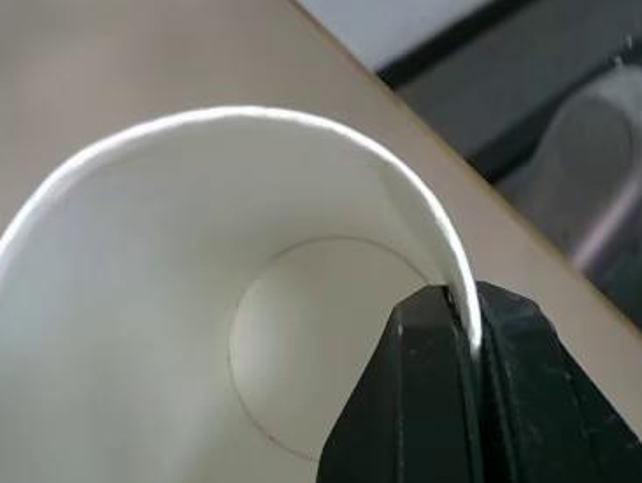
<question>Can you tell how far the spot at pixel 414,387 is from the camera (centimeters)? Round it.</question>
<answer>7 cm.</answer>
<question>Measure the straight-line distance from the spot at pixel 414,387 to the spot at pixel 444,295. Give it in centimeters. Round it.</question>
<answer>2 cm.</answer>
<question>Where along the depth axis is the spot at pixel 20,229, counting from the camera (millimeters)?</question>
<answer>91 mm.</answer>
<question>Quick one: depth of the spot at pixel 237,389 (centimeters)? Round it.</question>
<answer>15 cm.</answer>
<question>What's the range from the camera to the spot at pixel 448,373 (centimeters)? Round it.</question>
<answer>7 cm.</answer>
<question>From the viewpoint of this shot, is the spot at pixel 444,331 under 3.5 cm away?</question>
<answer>Nope.</answer>
